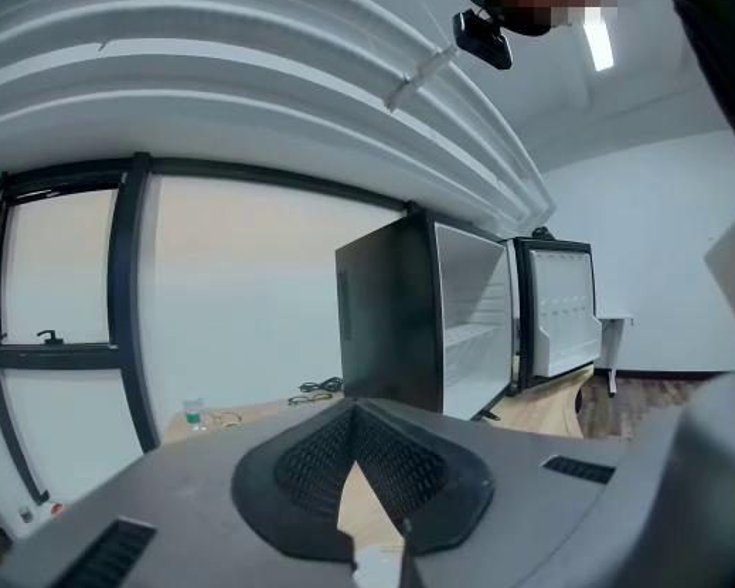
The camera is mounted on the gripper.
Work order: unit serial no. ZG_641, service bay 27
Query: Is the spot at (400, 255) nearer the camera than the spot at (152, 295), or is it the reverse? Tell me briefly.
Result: the spot at (400, 255)
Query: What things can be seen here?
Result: Fridge, wooden table, windows, glasses, black cable, bottle, ceiling light, gripper
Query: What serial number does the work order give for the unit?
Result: ZG_641
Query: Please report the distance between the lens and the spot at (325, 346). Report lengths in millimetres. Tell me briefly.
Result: Somewhere near 1099 millimetres.
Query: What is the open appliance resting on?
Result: The small fridge is on a light wooden table.
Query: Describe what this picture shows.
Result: A wide-angle view from a gripper shows an empty black mini fridge standing open on a wooden table, in a white room with dark-framed windows.
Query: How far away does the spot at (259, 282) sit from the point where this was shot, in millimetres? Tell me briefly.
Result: Roughly 934 millimetres.
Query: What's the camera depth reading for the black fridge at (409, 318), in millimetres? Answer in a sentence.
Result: I'd estimate 400 millimetres.
